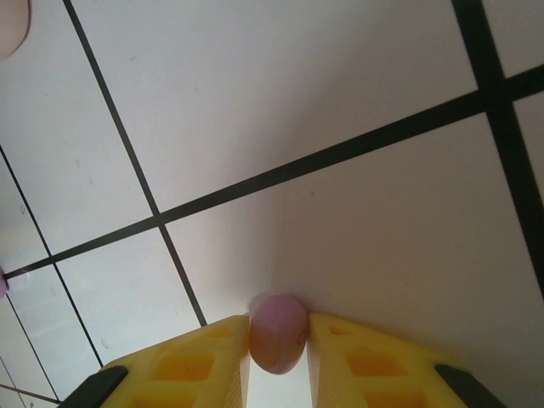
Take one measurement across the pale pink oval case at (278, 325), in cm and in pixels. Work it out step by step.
True size: about 2.1 cm
Opposite edges: (276, 373), (280, 295)
Size in pixels = sqrt((280 - 276)^2 + (373 - 295)^2) = 78 px
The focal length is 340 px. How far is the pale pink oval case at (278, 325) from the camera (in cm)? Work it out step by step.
Distance = focal length * true size / size in pixels = 340 * 2.1 / 78 = 9.2 cm
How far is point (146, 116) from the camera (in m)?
0.104
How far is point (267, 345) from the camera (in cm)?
8.7
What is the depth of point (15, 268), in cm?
21.0
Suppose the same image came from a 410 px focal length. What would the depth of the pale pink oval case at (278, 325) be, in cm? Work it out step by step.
Distance = focal length * true size / size in pixels = 410 * 2.1 / 78 = 11.0 cm
